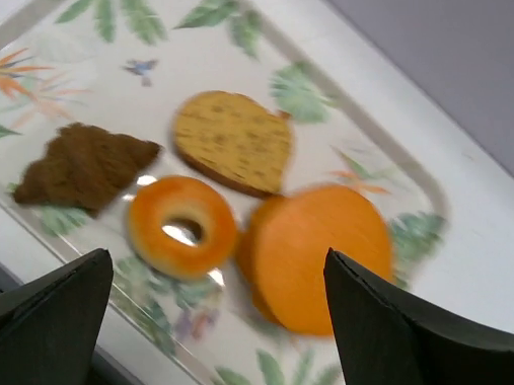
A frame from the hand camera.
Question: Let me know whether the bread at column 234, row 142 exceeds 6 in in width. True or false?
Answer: false

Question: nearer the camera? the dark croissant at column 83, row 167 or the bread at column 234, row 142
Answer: dark croissant

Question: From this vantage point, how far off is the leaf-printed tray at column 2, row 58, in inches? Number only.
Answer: 14.1

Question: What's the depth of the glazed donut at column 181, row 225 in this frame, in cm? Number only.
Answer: 34.0

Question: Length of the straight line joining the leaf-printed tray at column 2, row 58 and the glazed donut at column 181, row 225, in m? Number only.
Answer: 0.226

